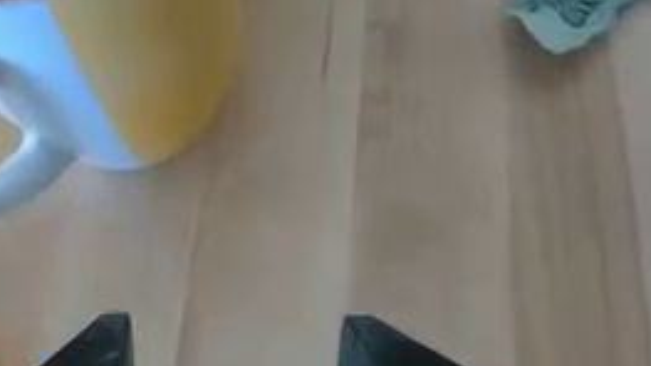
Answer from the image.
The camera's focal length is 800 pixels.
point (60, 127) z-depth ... 0.200 m
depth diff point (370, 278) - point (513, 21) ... -0.039 m
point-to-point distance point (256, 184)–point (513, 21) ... 0.098 m
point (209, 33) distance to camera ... 0.207 m
